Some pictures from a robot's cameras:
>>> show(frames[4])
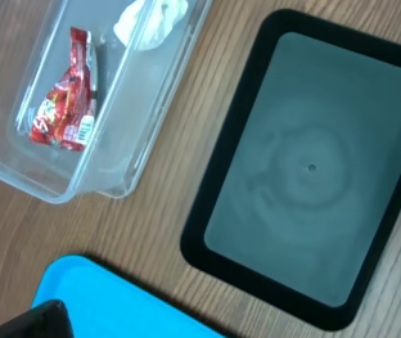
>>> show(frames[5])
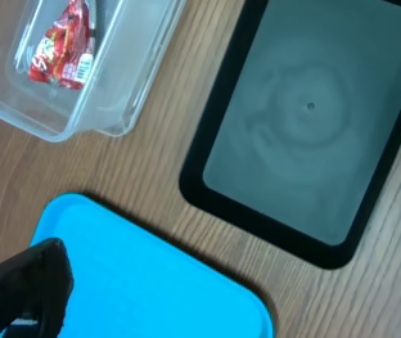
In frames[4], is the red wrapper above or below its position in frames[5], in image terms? below
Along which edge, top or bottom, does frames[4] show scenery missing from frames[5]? top
